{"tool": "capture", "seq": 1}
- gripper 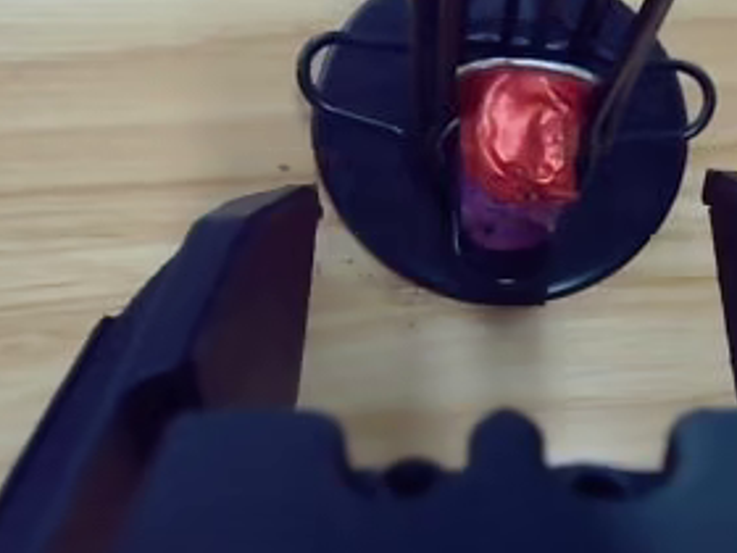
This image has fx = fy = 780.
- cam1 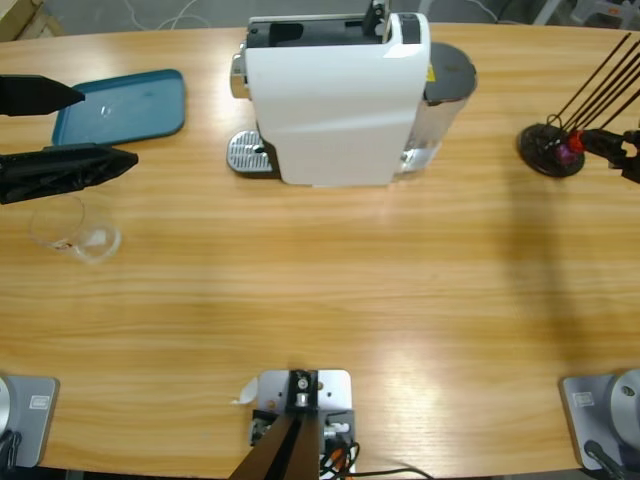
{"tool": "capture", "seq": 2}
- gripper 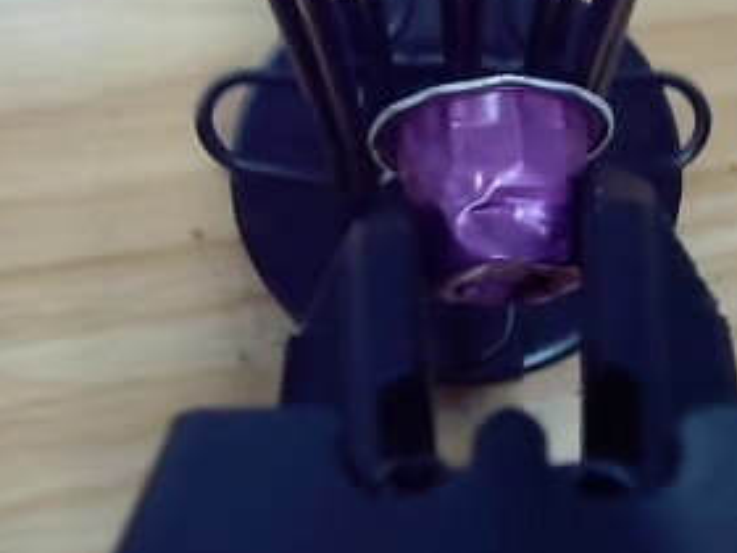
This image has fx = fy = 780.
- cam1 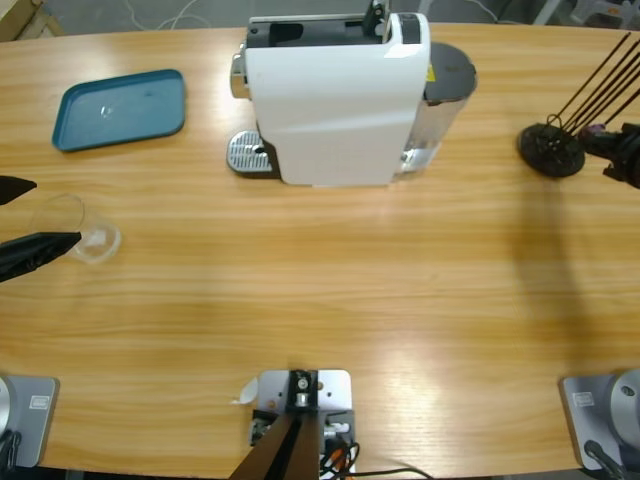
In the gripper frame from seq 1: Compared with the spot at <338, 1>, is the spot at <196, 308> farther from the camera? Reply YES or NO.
NO.

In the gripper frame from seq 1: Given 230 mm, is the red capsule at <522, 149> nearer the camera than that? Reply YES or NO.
YES.

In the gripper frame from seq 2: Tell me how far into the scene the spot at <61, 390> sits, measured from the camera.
Around 195 mm.

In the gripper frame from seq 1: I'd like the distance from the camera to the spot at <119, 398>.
It's about 84 mm away.

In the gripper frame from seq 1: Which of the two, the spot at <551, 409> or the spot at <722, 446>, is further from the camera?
The spot at <551, 409> is deeper.

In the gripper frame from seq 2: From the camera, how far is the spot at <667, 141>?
Maybe 183 mm.

